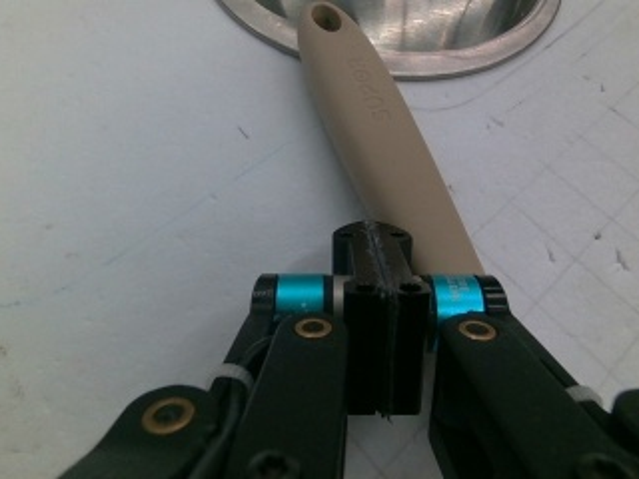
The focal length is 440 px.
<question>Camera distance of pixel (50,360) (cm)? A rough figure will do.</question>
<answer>The distance from the camera to pixel (50,360) is 10 cm.</answer>
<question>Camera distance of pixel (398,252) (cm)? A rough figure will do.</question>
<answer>The distance from the camera to pixel (398,252) is 8 cm.</answer>
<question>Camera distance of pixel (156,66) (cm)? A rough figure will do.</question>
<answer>The distance from the camera to pixel (156,66) is 14 cm.</answer>
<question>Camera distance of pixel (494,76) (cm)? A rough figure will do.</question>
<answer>The distance from the camera to pixel (494,76) is 15 cm.</answer>
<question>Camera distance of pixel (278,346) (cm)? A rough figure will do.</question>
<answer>The distance from the camera to pixel (278,346) is 6 cm.</answer>
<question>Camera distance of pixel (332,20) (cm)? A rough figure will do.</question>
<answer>The distance from the camera to pixel (332,20) is 14 cm.</answer>
